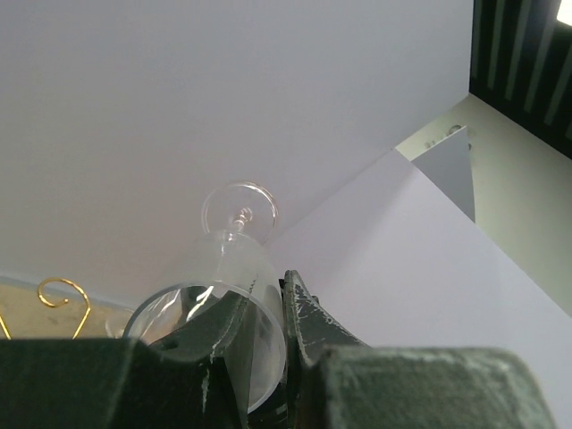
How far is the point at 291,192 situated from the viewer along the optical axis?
1.018 meters

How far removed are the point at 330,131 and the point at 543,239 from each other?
1.694 metres

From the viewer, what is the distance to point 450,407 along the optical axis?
3.0 cm

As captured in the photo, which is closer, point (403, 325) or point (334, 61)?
point (334, 61)

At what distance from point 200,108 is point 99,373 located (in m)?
0.718

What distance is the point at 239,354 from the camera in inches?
3.37

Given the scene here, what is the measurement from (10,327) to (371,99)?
944 mm

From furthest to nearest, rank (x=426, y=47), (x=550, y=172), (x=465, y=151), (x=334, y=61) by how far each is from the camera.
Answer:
(x=550, y=172)
(x=465, y=151)
(x=426, y=47)
(x=334, y=61)

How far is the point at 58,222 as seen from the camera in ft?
2.365

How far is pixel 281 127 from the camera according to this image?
82.5 centimetres

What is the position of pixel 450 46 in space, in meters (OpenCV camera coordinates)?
(0.418, -0.445, 0.898)

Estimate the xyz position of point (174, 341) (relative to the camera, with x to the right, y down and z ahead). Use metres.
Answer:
(-0.025, 0.026, 0.074)

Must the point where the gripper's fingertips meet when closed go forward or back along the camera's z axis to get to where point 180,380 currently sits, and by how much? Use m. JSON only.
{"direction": "back", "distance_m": 0.103}

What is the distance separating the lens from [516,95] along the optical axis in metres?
2.164

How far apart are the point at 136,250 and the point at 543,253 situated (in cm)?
205.8

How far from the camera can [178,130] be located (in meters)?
0.704

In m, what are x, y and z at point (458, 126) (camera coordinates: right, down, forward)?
(1.171, -0.634, 2.401)

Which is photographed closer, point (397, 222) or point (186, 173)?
point (186, 173)

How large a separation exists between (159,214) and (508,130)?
2.322 meters

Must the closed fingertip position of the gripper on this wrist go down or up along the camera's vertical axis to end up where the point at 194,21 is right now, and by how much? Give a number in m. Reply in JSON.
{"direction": "up", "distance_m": 0.351}

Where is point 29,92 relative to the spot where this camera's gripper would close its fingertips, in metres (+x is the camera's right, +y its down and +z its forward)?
(-0.399, -0.220, 0.388)

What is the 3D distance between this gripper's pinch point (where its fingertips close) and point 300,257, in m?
0.943

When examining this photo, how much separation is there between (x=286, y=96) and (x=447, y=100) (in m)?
0.571

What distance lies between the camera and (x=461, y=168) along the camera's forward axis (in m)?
1.356

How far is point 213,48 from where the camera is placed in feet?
2.029

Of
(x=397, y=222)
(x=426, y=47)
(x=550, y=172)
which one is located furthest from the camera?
(x=550, y=172)

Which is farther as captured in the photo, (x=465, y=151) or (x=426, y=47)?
(x=465, y=151)
